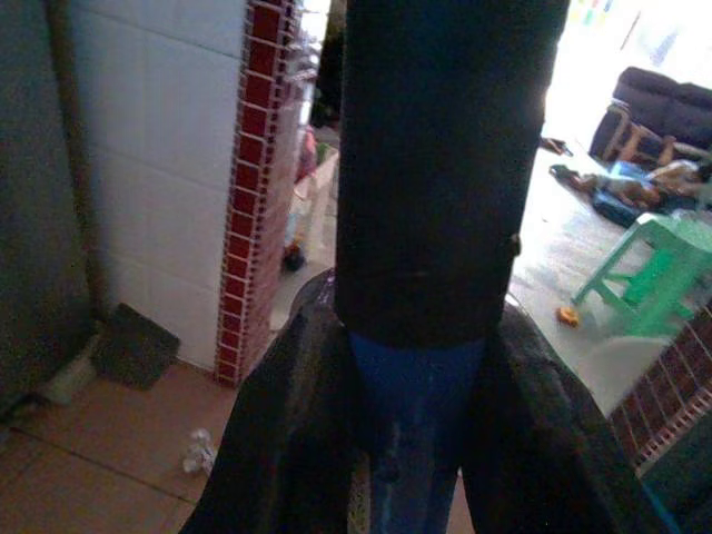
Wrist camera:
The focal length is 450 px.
How far does the camera sit from pixel (94, 245)?
94.3 cm
Estimate the real-world distance between pixel (15, 474) and pixel (375, 313).
103.8 cm
Pixel (138, 483) or pixel (184, 372), farther from camera?
pixel (184, 372)
Need the closer of pixel (15, 474) and pixel (375, 313) to the camera.
pixel (375, 313)
distance camera pixel (460, 395)
6.9 cm
From the camera, how far is pixel (102, 474)?
82.8 cm
Measure the straight-line distance from pixel (138, 483) to pixel (102, 474).
6.8 cm
